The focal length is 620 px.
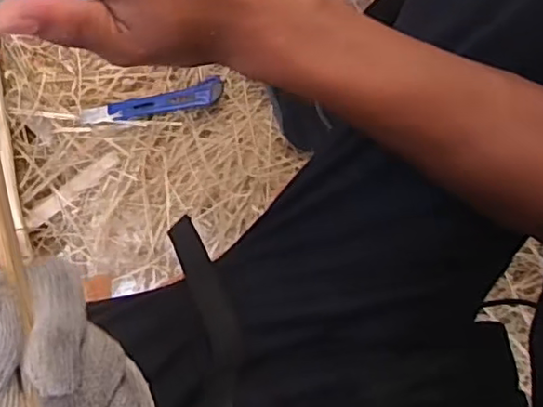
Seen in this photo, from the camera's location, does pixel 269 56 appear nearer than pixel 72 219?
Yes

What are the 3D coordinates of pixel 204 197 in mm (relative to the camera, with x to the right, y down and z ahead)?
(-87, -8, 791)

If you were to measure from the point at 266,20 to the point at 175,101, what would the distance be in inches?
18.79

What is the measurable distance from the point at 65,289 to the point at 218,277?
0.708 ft

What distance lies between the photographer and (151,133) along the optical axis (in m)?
0.758

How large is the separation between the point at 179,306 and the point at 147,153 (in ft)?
1.132

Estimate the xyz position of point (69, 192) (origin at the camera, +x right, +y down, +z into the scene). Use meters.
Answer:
(-0.258, -0.014, 0.774)

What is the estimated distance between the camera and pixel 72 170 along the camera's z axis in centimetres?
77.0

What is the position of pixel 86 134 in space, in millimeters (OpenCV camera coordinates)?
(-231, -87, 759)

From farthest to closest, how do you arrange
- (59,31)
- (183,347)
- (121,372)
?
1. (183,347)
2. (121,372)
3. (59,31)

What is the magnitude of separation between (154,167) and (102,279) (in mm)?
167

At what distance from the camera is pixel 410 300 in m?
0.460

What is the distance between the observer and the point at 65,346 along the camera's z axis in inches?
9.55

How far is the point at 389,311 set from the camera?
460mm

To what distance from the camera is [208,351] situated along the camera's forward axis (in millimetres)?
440

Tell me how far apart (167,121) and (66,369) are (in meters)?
0.545

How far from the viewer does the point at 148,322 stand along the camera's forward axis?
459 mm

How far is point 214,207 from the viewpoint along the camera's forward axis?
796mm

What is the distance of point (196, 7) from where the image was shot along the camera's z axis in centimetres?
26.7

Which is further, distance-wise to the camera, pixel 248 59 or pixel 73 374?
pixel 248 59

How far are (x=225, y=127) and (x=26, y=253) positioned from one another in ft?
0.982

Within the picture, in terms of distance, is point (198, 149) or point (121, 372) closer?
point (121, 372)

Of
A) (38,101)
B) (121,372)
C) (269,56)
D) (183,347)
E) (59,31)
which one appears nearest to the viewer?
(59,31)
